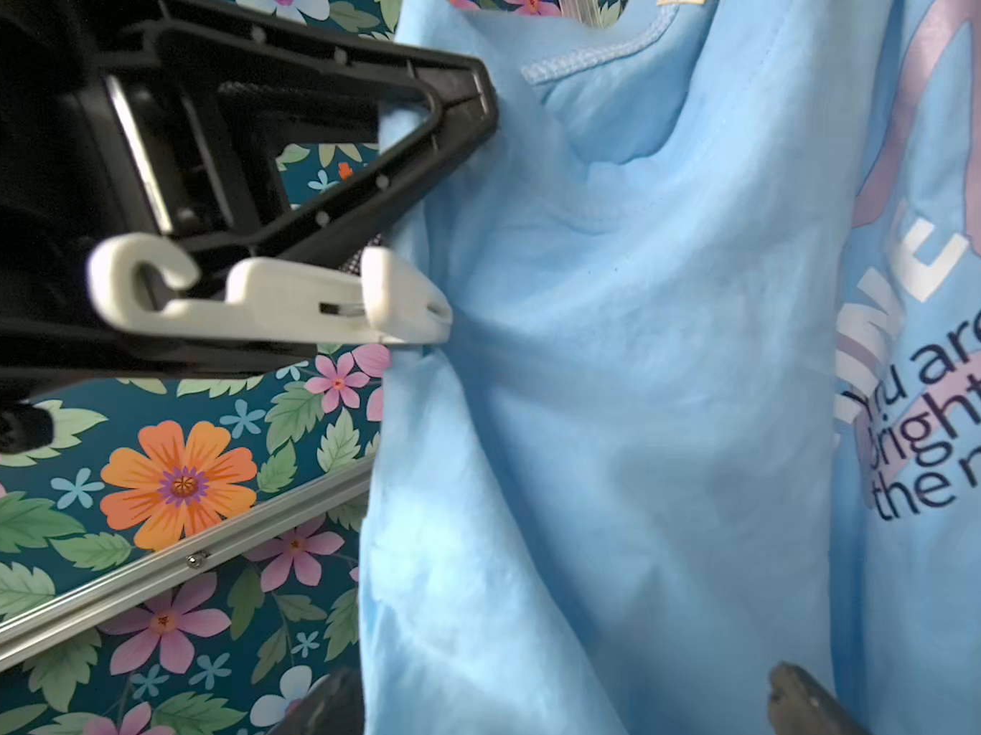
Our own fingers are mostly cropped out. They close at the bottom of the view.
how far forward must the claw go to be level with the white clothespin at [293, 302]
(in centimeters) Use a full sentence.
Counting only the direction the gripper points, the white clothespin at [293, 302] is ahead of the jaw tips by 3.7 cm.
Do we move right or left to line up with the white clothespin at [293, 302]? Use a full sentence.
To reach the white clothespin at [293, 302], the hand has to go left.
